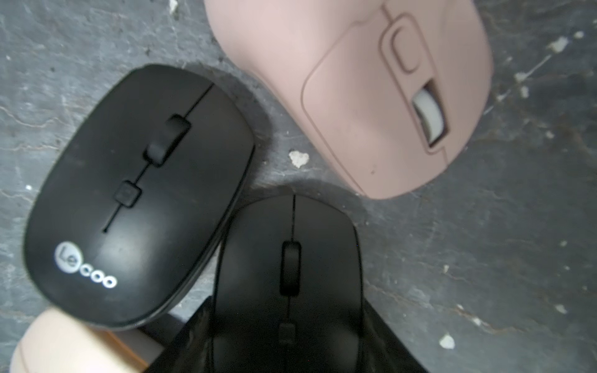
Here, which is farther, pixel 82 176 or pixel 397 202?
pixel 397 202

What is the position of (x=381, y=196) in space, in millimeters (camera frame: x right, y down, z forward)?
(33, 3, 73)

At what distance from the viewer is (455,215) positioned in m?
0.094

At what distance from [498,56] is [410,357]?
0.363 feet

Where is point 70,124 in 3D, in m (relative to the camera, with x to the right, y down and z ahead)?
(-0.093, -0.025, 0.089)

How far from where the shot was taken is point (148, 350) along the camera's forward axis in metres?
0.094

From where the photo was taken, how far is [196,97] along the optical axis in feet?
0.238

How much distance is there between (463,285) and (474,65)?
9.1cm

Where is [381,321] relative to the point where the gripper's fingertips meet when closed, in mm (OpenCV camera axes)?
(35, -4, -17)

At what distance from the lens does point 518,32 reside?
8.3cm

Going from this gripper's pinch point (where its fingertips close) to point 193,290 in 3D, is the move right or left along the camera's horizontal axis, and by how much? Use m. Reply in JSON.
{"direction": "left", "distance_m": 0.046}

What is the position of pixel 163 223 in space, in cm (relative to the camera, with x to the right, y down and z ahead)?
(-4.0, 1.1, 6.7)

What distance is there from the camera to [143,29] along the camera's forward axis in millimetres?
84

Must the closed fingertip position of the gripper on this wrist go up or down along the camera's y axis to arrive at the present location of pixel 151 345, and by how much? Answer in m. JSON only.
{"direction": "down", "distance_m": 0.019}

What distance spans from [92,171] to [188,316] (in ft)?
0.249

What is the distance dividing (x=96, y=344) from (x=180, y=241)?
62 millimetres

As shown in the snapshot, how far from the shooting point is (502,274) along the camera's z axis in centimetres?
9.9

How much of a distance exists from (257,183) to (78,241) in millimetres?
61

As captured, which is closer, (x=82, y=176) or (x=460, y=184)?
(x=82, y=176)

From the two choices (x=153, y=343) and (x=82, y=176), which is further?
(x=153, y=343)

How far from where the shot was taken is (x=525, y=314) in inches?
4.01

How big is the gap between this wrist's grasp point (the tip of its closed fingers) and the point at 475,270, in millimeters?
89

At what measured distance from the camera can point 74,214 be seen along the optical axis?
0.065 meters

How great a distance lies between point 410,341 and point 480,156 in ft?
0.290

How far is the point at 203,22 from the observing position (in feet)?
0.272
